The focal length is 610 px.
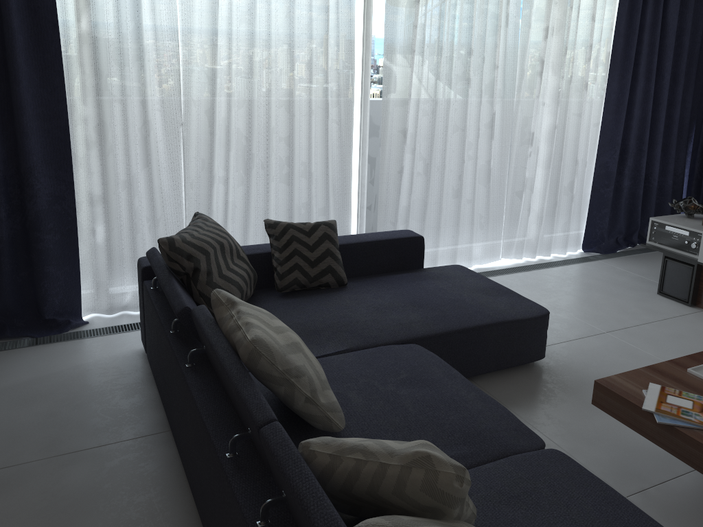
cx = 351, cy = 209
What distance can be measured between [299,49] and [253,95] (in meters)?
0.43

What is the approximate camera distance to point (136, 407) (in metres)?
2.64

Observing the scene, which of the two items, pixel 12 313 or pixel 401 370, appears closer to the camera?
pixel 401 370

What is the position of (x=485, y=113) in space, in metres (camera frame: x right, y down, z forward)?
(0.97, -0.70, 4.40)

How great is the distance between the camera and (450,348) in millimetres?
2816

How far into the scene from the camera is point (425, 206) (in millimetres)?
4300

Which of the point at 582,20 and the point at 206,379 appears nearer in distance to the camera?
the point at 206,379

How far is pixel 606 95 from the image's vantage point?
15.9 ft

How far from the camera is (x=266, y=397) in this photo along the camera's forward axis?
7.08 feet

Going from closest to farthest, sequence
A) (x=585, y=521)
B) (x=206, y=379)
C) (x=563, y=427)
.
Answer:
(x=585, y=521), (x=206, y=379), (x=563, y=427)

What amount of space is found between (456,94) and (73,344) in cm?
289

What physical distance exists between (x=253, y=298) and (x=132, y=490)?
1130mm

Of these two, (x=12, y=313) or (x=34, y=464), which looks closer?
(x=34, y=464)

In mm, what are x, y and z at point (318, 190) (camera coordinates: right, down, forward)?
(-220, -126, 4015)

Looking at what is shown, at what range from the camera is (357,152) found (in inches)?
164

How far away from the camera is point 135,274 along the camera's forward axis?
3573mm

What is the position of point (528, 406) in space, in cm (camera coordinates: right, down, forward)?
(80, 89, 274)

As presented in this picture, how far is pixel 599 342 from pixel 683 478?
118 centimetres

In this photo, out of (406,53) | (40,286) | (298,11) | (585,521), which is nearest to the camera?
(585,521)

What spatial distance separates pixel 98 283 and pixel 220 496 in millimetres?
2247

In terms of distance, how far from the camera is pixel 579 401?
2.79 metres

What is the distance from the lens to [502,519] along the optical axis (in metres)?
1.61

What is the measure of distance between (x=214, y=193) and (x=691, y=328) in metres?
2.99
